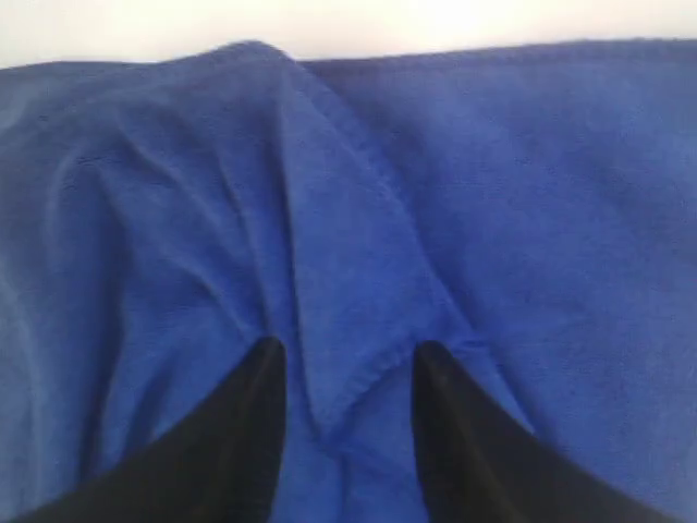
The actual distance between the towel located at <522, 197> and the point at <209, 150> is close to 11cm.
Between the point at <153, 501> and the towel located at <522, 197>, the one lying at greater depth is the towel located at <522, 197>.
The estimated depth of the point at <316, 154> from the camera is 17cm.
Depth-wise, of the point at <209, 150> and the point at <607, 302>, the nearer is the point at <607, 302>.
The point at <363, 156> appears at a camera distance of 17cm.
